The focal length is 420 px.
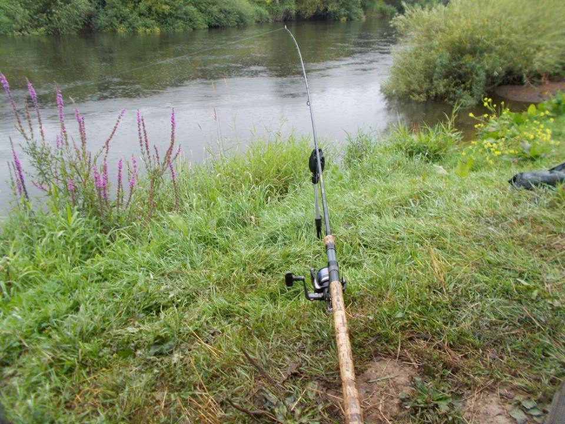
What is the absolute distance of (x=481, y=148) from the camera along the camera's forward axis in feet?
16.7

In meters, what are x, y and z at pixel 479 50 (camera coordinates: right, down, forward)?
(4.17, -3.41, 8.96)

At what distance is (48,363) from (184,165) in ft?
10.2

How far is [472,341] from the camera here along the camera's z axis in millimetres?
1761

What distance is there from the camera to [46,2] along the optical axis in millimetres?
19000

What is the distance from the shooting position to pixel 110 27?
66.3ft

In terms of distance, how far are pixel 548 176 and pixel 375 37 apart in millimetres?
18061

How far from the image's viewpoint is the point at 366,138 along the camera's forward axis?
580 cm

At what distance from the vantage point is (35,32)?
17.8 m

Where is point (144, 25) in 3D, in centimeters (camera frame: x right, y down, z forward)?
(-668, -905, 2056)

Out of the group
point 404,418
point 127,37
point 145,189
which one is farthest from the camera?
point 127,37

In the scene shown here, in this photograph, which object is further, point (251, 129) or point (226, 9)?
point (226, 9)

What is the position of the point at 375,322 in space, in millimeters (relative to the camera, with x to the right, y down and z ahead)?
(418, 497, 1913)

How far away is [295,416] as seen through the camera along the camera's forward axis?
1.54m

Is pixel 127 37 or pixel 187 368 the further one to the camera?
pixel 127 37

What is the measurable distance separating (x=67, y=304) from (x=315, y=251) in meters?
1.41

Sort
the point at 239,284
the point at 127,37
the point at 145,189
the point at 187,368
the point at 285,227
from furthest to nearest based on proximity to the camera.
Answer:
the point at 127,37 → the point at 145,189 → the point at 285,227 → the point at 239,284 → the point at 187,368

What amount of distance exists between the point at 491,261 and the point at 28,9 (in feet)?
72.6

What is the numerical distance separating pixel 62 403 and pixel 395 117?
7958 mm

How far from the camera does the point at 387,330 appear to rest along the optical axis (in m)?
1.86

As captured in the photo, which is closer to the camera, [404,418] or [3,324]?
[404,418]

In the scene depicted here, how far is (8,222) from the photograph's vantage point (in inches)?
128

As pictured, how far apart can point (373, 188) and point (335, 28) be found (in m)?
22.8
